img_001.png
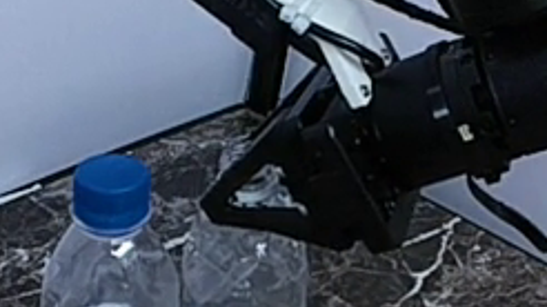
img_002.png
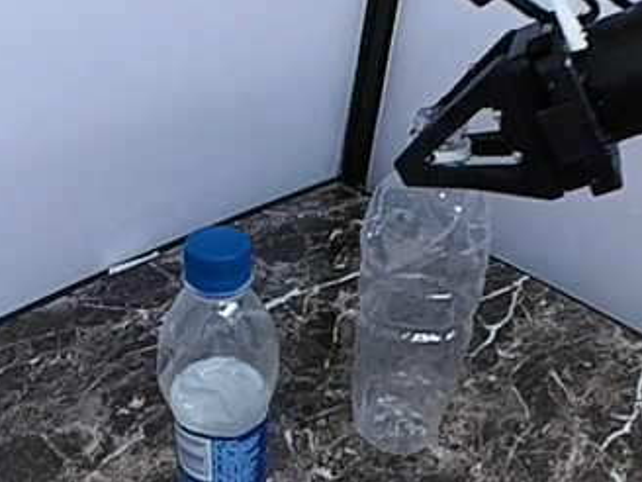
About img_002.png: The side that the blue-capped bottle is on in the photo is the left.
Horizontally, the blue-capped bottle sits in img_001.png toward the left.
